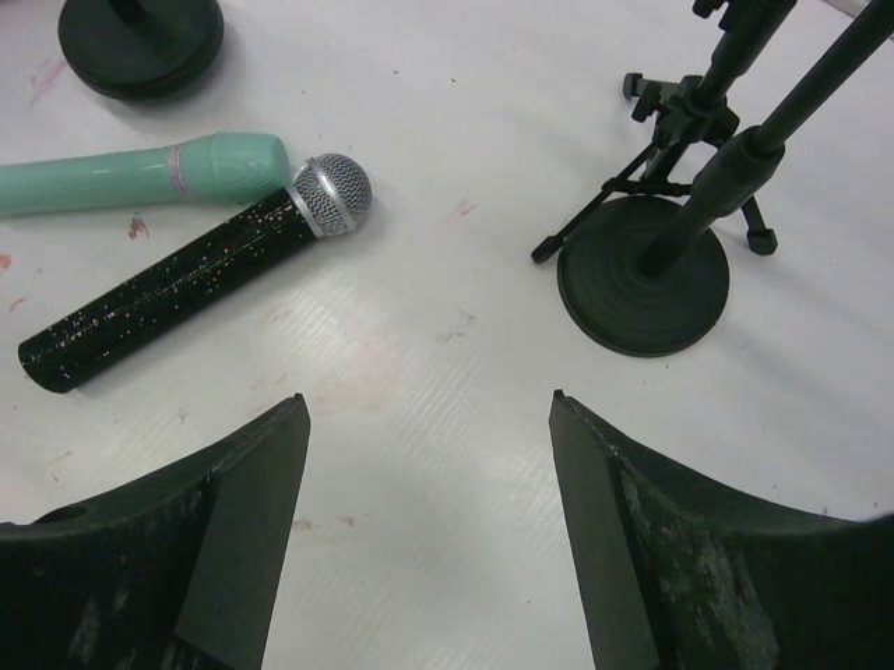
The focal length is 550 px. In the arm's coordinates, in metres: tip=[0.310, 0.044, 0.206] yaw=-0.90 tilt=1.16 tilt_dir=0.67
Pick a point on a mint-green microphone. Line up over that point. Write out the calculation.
Mint-green microphone: pixel (225, 168)
Going straight down, the gripper lands at: (439, 459)
Gap right in the picture ≈ -0.133 m
Gap up in the picture ≈ 0.177 m
Picture right, in the arm's axes = (cos(yaw), sin(yaw)) = (cos(-0.90), sin(-0.90)) = (0.622, -0.783)
Picture up, in the arm's axes = (-sin(yaw), cos(yaw)) = (0.783, 0.622)
Move = gap right * picture right + gap up * picture up = -0.133 * (0.622, -0.783) + 0.177 * (0.783, 0.622) = (0.056, 0.214) m
New position = tip + move = (0.310, 0.044) + (0.056, 0.214) = (0.366, 0.258) m
Length of the move = sqrt(0.056^2 + 0.214^2) = 0.221 m
Already lined up (within 0.02 m)? 0.221 >= 0.02, so no
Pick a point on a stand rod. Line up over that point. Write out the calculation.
Stand rod: pixel (870, 28)
Going straight down, the gripper lands at: (439, 459)
Gap right in the picture ≈ 0.132 m
Gap up in the picture ≈ 0.108 m
Picture right, in the arm's axes = (cos(yaw), sin(yaw)) = (cos(-0.90), sin(-0.90)) = (0.622, -0.783)
Picture up, in the arm's axes = (-sin(yaw), cos(yaw)) = (0.783, 0.622)
Move = gap right * picture right + gap up * picture up = 0.132 * (0.622, -0.783) + 0.108 * (0.783, 0.622) = (0.167, -0.036) m
New position = tip + move = (0.310, 0.044) + (0.167, -0.036) = (0.477, 0.008) m
Length of the move = sqrt(0.167^2 + (-0.036)^2) = 0.171 m
Already lined up (within 0.02 m)? 0.171 >= 0.02, so no
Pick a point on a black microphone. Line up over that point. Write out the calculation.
Black microphone: pixel (327, 203)
Going straight down, the gripper lands at: (439, 459)
Gap right in the picture ≈ -0.067 m
Gap up in the picture ≈ 0.149 m
Picture right, in the arm's axes = (cos(yaw), sin(yaw)) = (cos(-0.90), sin(-0.90)) = (0.622, -0.783)
Picture up, in the arm's axes = (-sin(yaw), cos(yaw)) = (0.783, 0.622)
Move = gap right * picture right + gap up * picture up = -0.067 * (0.622, -0.783) + 0.149 * (0.783, 0.622) = (0.075, 0.145) m
New position = tip + move = (0.310, 0.044) + (0.075, 0.145) = (0.385, 0.189) m
Length of the move = sqrt(0.075^2 + 0.145^2) = 0.163 m
Already lined up (within 0.02 m)? 0.163 >= 0.02, so no
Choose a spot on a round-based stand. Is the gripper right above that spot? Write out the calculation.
Round-based stand: pixel (134, 49)
Going straight down, the gripper lands at: (439, 459)
Gap right in the picture ≈ -0.214 m
Gap up in the picture ≈ 0.282 m
Picture right, in the arm's axes = (cos(yaw), sin(yaw)) = (cos(-0.90), sin(-0.90)) = (0.622, -0.783)
Picture up, in the arm's axes = (-sin(yaw), cos(yaw)) = (0.783, 0.622)
Move = gap right * picture right + gap up * picture up = -0.214 * (0.622, -0.783) + 0.282 * (0.783, 0.622) = (0.088, 0.343) m
New position = tip + move = (0.310, 0.044) + (0.088, 0.343) = (0.398, 0.387) m
Length of the move = sqrt(0.088^2 + 0.343^2) = 0.354 m
Lined up (within 0.02 m)? 0.354 >= 0.02, so no
